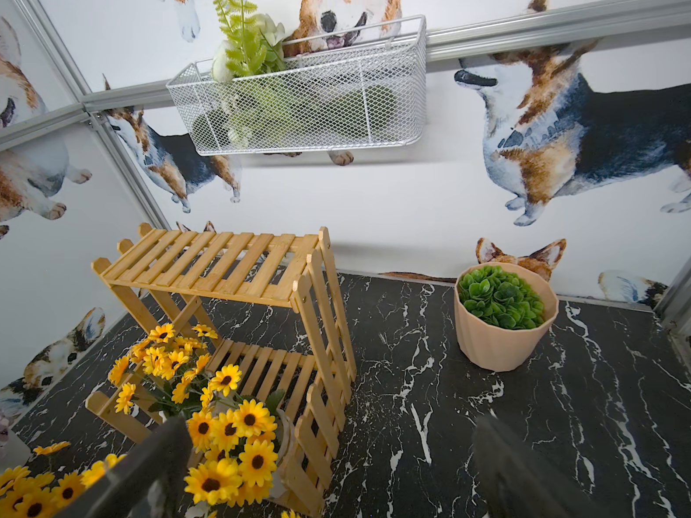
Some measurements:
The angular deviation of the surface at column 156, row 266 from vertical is 88°.
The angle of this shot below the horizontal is 39°.
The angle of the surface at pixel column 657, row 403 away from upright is 90°.
